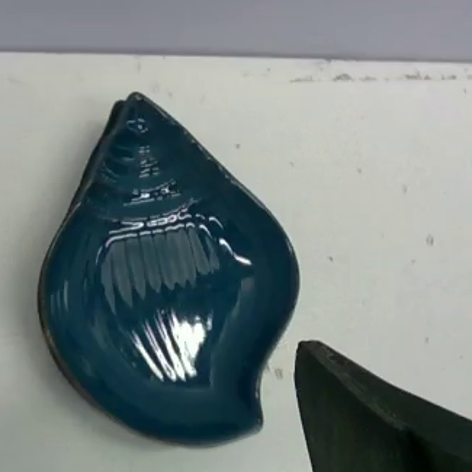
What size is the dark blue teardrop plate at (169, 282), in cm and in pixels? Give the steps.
Real size ≈ 17.5 cm
Edge pixels: (118, 419), (228, 174)
Apparent size = √((228 - 118)² + (419 - 174)²) = 269 px
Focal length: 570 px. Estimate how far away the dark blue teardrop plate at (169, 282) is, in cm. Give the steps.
Depth = focal length · real size / apparent size = 570 · 17.5 / 269 = 37.1 cm
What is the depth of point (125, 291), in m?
0.34
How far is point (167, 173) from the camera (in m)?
0.37
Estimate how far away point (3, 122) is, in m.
0.39
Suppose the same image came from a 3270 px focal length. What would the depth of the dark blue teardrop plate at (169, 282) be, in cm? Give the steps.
Depth = focal length · real size / apparent size = 3270 · 17.5 / 269 = 212.7 cm
